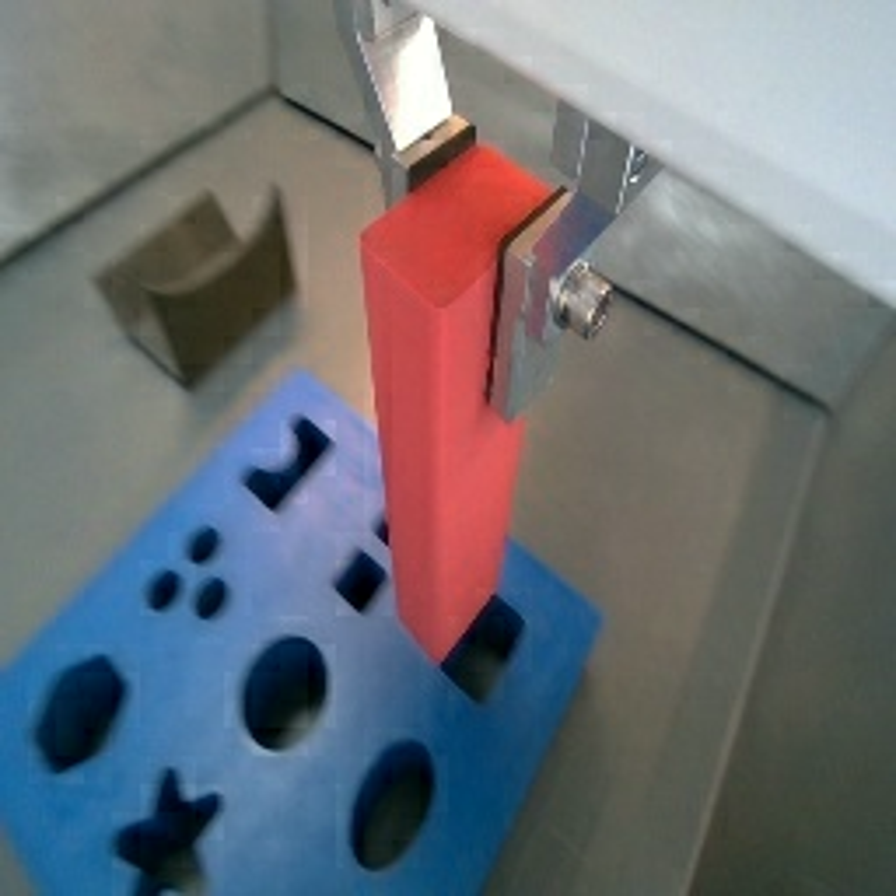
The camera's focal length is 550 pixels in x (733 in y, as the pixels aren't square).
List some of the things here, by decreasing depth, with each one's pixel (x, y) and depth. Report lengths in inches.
1. brown curved block: [194, 288], 15.4 in
2. blue shape sorting board: [239, 701], 10.3 in

